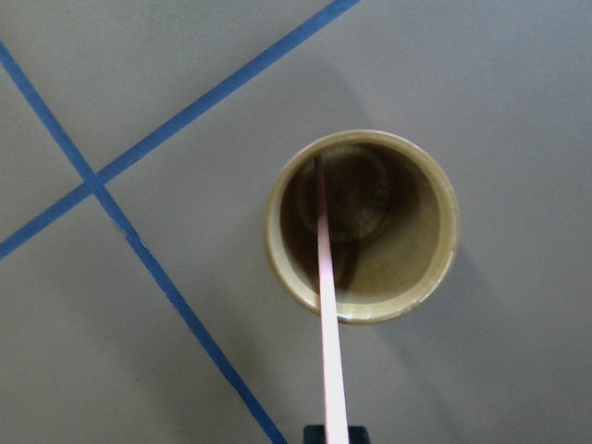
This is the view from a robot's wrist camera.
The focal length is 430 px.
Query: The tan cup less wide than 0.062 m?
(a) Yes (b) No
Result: b
